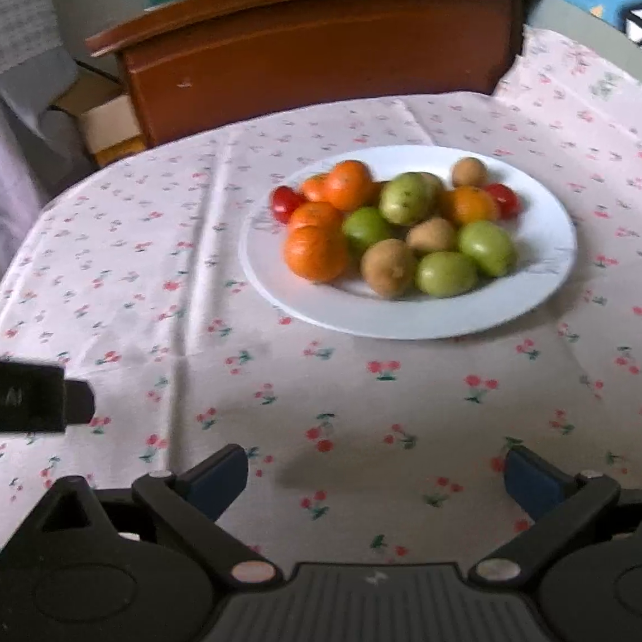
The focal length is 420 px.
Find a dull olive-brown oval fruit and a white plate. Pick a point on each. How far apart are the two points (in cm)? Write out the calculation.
Dull olive-brown oval fruit: pixel (388, 264), depth ≈ 19.3 cm
White plate: pixel (345, 305), depth ≈ 19.9 cm
Gap across the image ≈ 2.8 cm
Depth gap = 19.9 − 19.3 = 0.6 cm
Total distance = √(gap across the image² + depth gap²) = √(2.8² + 0.6²) = 2.9 cm
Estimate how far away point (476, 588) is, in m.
0.05
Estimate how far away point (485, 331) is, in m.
0.19
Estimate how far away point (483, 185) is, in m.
0.26
